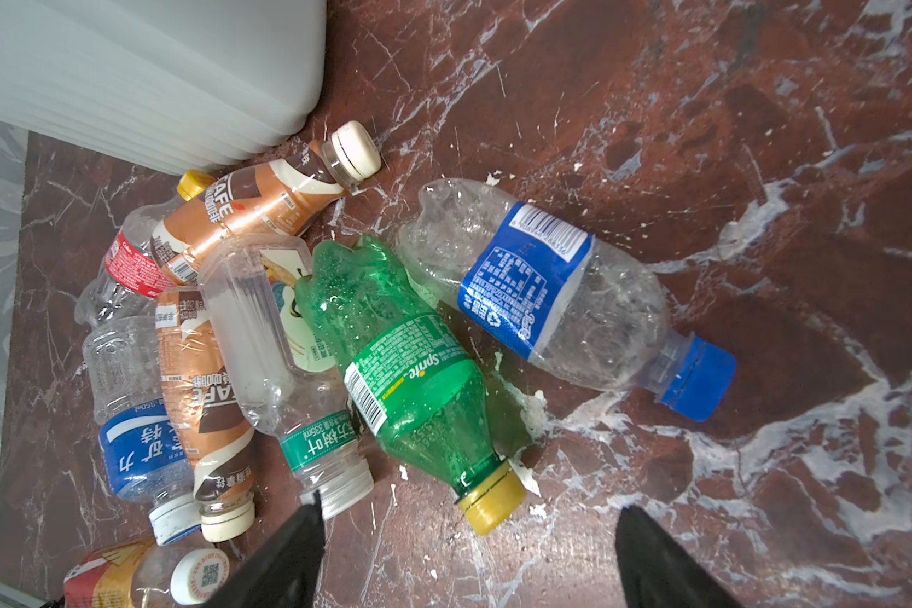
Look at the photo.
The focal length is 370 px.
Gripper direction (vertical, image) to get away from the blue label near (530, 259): down.
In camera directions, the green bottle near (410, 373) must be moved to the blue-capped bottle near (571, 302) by 0.073 m right, 0.030 m up and 0.002 m forward.
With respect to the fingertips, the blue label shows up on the right side of the frame.
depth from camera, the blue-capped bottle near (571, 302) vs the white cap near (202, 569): closer
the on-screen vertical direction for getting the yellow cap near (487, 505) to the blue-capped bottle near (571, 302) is up
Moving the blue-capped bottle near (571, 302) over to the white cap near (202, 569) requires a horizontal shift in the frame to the left.
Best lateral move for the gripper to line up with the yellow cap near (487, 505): right.
